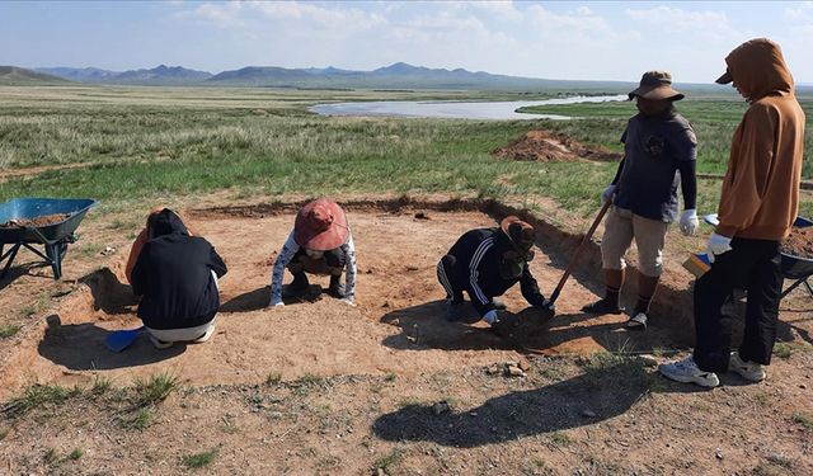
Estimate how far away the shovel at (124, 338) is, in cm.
480.9
